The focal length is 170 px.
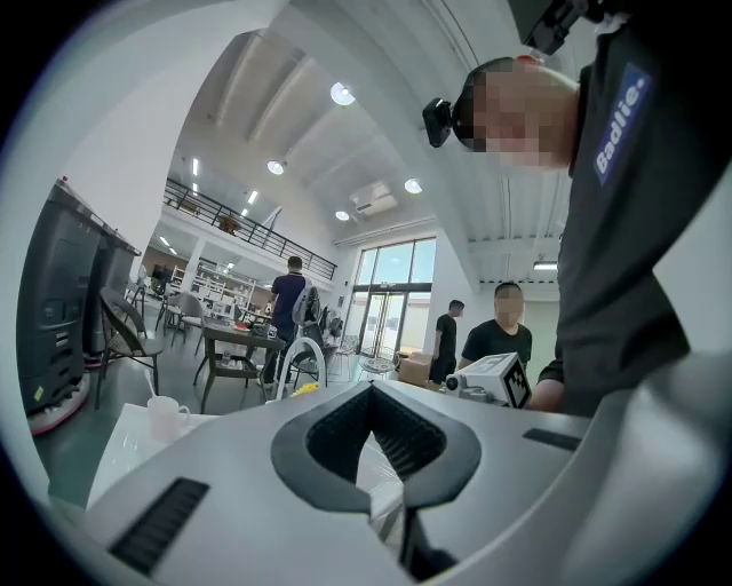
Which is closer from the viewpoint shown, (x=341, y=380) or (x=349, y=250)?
(x=341, y=380)

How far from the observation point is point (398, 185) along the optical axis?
4804 millimetres

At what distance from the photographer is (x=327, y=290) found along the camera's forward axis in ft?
23.408

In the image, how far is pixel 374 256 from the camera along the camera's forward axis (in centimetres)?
682.8

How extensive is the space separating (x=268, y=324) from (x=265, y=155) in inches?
245.43

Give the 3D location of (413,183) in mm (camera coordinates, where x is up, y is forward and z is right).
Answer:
(2860, 3976, 1193)

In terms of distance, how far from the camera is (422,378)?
3390 mm

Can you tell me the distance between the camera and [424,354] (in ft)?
12.966

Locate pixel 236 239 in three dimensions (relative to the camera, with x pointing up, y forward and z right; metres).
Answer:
(1.679, 4.507, -4.092)

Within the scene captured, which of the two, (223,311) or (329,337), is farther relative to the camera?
(329,337)

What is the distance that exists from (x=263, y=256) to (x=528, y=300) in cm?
750.3

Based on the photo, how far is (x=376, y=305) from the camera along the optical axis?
20.348 feet

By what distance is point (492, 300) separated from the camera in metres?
3.644

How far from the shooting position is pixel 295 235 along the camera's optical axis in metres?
6.213

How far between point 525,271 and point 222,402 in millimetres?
4924

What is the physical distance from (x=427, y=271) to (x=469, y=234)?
301.5cm
